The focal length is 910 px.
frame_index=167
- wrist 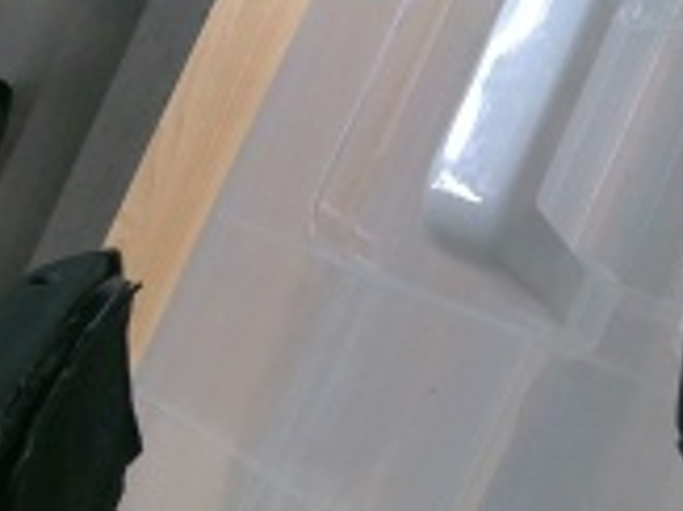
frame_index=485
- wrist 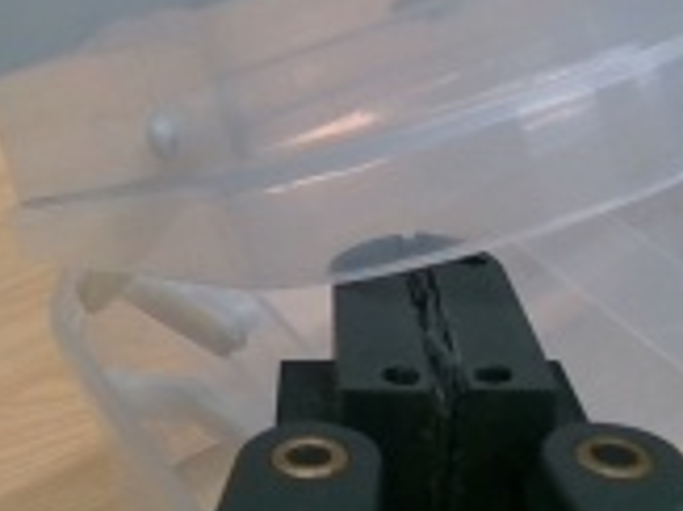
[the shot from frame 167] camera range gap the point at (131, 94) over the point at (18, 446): 159.3 cm
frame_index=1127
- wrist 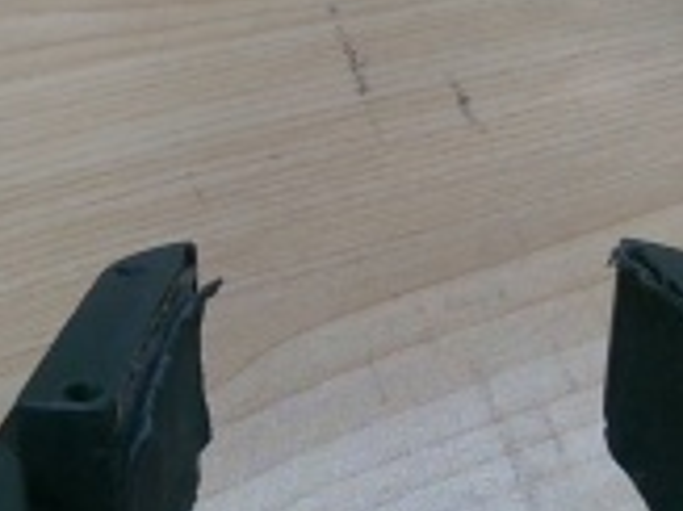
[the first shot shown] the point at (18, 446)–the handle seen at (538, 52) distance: 8.3 cm
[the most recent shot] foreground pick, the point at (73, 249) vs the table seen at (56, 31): The point at (73, 249)
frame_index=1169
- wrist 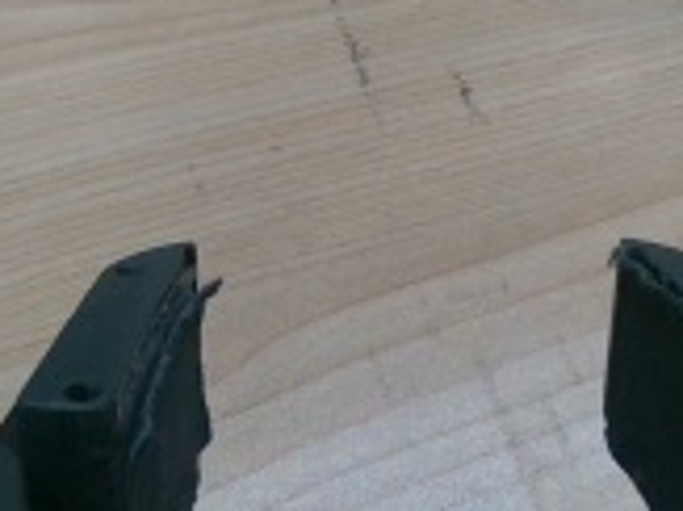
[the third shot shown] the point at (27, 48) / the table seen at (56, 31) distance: 0.8 cm
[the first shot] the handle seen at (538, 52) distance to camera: 12.2 cm
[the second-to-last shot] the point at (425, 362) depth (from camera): 17.8 cm
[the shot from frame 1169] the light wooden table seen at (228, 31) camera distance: 22.0 cm
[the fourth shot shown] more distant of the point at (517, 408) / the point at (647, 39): The point at (647, 39)
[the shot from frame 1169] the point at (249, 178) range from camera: 19.9 cm
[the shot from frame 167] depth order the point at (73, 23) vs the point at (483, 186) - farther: The point at (73, 23)
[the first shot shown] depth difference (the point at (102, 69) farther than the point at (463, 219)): 163.5 cm
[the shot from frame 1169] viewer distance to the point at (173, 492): 8.7 cm
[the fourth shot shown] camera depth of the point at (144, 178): 20.0 cm
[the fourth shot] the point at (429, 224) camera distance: 19.1 cm
